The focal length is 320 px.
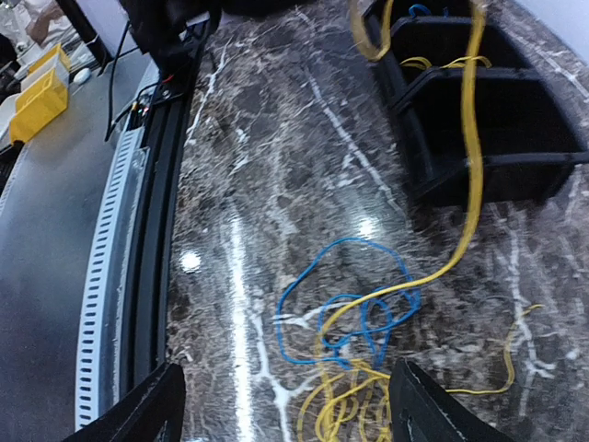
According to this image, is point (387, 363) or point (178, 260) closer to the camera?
point (387, 363)

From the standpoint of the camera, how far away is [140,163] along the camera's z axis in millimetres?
401

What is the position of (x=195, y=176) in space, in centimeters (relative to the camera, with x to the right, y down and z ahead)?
(-11.0, -5.5, 37.1)

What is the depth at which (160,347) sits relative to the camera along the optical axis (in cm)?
27.6

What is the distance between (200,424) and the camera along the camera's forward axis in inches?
9.15

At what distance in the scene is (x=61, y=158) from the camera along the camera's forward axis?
48.0cm

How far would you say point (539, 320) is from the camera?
0.680ft

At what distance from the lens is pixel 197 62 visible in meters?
0.511

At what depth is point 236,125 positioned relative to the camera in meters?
0.398

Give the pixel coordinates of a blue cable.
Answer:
(343, 297)

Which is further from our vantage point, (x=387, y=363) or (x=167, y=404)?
(x=387, y=363)

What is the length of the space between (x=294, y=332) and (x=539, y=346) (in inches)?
8.76

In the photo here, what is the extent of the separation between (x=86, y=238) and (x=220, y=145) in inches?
8.64

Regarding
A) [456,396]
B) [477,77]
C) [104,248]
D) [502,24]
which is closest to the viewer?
[456,396]

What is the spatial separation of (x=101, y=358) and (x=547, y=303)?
44.6cm

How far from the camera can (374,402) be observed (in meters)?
0.216

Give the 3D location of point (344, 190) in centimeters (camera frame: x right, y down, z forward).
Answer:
(5.9, -3.2, 31.5)

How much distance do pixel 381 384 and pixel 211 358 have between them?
14.9cm

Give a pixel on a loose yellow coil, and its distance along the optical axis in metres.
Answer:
[354,409], 0.217 metres
